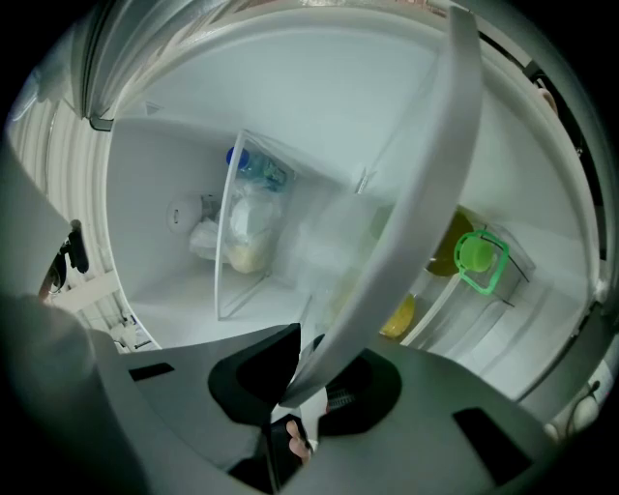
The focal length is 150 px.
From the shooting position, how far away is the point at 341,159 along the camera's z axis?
0.641 ft

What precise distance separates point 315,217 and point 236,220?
24.9cm

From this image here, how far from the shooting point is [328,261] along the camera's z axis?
489 mm

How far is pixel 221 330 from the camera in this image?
292 mm

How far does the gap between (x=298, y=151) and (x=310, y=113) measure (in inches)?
5.10

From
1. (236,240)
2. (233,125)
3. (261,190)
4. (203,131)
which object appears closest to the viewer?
(233,125)

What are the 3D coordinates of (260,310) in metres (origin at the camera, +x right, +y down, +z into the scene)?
(-0.141, 0.180, 0.396)

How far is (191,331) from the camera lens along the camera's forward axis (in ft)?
0.835

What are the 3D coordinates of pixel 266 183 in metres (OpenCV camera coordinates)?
(-0.098, -0.152, 0.312)

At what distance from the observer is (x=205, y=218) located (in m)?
0.363

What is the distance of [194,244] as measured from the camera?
34.3cm

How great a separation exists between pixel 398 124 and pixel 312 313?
0.485 m

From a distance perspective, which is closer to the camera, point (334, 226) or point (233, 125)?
point (233, 125)

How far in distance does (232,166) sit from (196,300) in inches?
14.14

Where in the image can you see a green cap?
[476,253]

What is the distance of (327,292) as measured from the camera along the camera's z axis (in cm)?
51.9

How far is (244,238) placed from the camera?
0.326 m

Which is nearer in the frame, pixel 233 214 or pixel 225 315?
pixel 233 214
